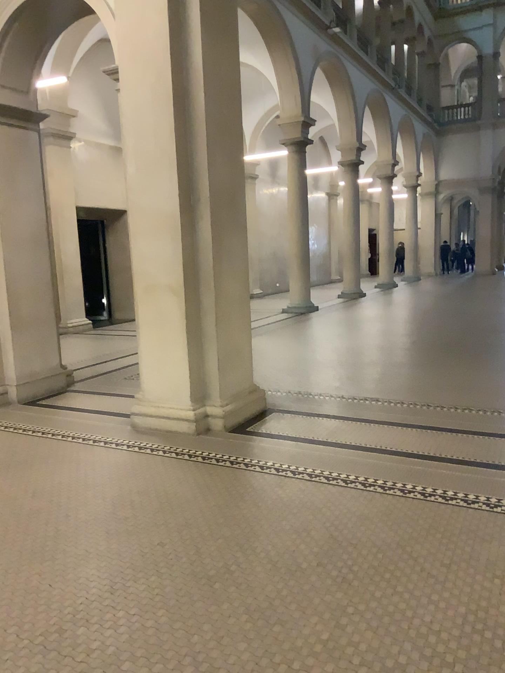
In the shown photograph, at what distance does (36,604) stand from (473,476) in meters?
2.70

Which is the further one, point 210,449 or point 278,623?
point 210,449

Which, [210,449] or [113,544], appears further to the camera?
[210,449]

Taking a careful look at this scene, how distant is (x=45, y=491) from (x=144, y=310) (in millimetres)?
1831

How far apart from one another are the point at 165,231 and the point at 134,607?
312 cm

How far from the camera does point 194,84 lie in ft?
15.5

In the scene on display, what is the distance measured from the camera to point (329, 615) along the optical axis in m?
2.35

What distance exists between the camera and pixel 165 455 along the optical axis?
169 inches

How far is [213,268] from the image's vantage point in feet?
16.2

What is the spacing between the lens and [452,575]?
2584 millimetres

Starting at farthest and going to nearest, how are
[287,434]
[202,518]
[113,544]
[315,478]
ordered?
[287,434], [315,478], [202,518], [113,544]

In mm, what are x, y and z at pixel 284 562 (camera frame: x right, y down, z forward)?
(160, 1147, 2742)

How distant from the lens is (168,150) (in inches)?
187

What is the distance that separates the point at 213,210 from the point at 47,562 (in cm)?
310

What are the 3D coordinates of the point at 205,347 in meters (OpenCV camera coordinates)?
(-0.41, 0.16, 4.89)

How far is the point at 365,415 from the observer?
4.86 m

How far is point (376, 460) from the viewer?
4.01 metres

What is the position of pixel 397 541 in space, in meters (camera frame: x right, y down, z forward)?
(0.76, 1.10, 2.89)

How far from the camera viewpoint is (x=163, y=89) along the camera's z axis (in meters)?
4.73

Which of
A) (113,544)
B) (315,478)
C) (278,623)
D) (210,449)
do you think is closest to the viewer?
(278,623)

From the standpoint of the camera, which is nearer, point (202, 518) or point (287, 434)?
point (202, 518)

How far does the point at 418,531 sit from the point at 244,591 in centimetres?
104

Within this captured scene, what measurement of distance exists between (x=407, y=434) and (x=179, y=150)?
302 cm
